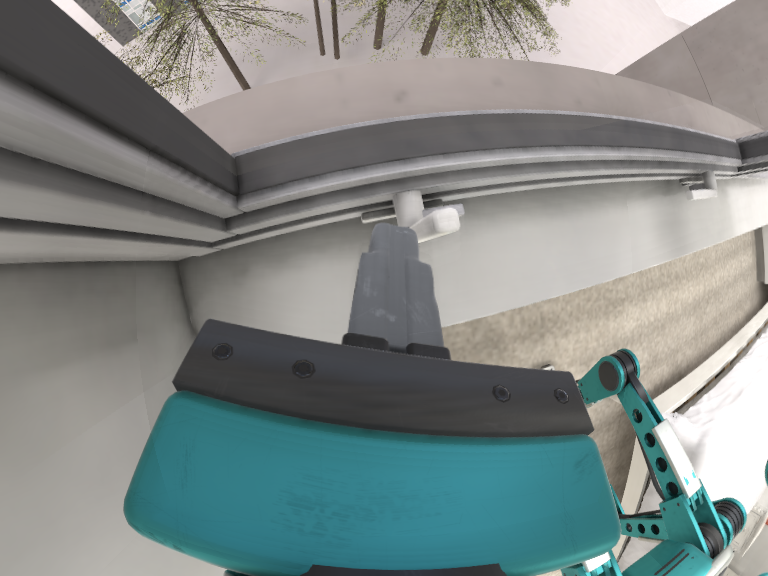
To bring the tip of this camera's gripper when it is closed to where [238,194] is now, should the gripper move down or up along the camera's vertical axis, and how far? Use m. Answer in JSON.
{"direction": "up", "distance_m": 0.044}

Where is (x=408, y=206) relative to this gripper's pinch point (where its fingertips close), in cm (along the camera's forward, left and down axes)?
(6.8, -1.4, -4.0)

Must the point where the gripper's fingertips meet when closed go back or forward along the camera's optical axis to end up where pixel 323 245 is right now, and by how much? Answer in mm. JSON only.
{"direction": "forward", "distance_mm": 146}

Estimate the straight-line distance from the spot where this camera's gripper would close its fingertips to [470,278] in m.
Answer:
0.182

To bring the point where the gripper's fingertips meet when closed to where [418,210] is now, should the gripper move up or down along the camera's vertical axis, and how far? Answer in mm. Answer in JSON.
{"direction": "up", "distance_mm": 37}

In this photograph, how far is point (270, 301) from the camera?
11.71 inches

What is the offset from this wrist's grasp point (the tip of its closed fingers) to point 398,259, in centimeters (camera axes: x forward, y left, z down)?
(-3.2, -0.2, 0.7)

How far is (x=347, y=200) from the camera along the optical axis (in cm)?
21.7

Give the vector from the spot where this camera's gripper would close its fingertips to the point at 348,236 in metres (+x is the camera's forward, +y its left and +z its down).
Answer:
(0.147, 0.037, -0.031)

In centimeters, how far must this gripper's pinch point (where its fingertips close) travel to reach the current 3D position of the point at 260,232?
13.7

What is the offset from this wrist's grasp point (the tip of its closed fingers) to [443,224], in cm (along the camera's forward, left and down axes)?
(-0.4, -2.6, -1.2)

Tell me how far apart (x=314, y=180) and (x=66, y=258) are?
17.4 centimetres

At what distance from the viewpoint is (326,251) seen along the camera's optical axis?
29.9 centimetres

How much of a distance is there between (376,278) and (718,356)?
1470mm

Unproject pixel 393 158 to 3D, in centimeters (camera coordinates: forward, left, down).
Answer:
(19.6, -0.6, -8.5)

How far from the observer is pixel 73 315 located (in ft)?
0.433

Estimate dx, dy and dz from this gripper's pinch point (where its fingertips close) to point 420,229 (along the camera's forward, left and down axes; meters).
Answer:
(0.027, -0.018, -0.015)

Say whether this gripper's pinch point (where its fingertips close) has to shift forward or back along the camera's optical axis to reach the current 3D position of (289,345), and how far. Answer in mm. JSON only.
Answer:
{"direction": "back", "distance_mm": 88}

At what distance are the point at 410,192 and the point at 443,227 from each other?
3.21 inches

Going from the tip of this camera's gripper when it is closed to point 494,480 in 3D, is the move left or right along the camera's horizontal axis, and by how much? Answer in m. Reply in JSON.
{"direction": "right", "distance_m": 0.017}
